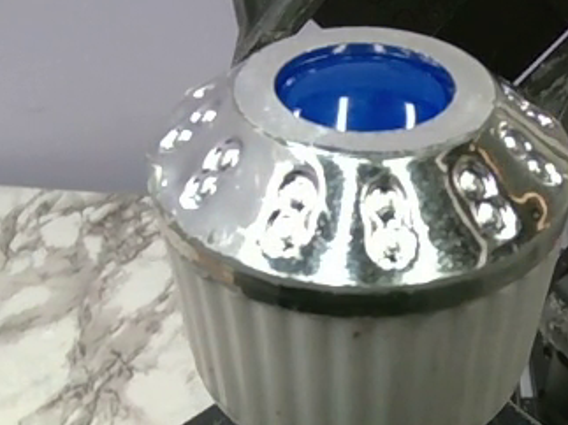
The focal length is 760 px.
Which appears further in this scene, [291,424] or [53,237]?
[53,237]

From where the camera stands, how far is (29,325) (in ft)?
2.260

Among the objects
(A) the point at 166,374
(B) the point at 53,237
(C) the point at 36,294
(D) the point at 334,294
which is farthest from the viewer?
(B) the point at 53,237

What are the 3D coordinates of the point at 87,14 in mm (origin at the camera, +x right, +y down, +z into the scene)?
(-186, -191, 791)

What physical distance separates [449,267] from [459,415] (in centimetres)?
2.0

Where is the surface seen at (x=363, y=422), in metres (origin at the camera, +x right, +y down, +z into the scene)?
(0.007, 0.018, 0.065)

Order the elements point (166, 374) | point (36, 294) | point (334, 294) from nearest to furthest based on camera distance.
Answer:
1. point (334, 294)
2. point (166, 374)
3. point (36, 294)

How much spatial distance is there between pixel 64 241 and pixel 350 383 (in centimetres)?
75.5

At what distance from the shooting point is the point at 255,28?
178mm

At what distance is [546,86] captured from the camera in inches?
7.18

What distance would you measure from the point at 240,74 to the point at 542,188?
2.8 cm

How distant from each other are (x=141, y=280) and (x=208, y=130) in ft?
2.243

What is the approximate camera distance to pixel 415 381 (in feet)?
0.202

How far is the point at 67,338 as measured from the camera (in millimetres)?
676

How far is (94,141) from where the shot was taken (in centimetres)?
87.5

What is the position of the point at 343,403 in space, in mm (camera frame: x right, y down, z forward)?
(5, 16, 64)

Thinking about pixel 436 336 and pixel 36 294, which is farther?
pixel 36 294

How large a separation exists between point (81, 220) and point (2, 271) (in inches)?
3.77

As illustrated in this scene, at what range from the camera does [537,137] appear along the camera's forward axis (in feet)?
0.213

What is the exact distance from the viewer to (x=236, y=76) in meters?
0.068

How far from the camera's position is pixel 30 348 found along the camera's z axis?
26.27 inches

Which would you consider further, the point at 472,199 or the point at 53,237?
the point at 53,237
